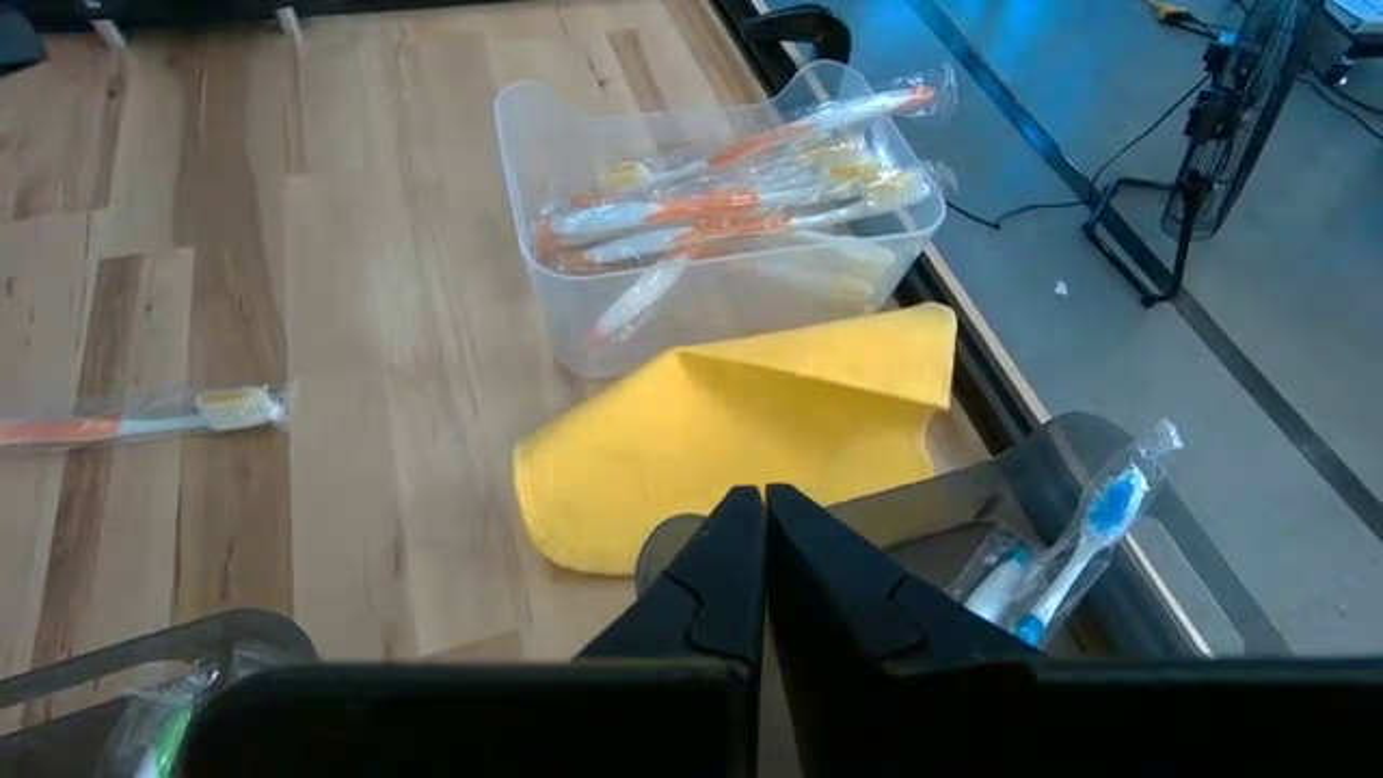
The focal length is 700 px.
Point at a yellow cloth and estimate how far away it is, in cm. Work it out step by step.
Position in the image: (735, 441)
Edge pixels: (516, 504), (951, 365)
Size in pixels = √((951 - 516)² + (504 - 365)²) = 457 px
Real size ≈ 20.3 cm
Distance = focal length · real size / size in pixels = 700 · 20.3 / 457 = 31.1 cm
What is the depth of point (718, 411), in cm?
32.3
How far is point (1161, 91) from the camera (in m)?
2.339
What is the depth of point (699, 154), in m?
0.456
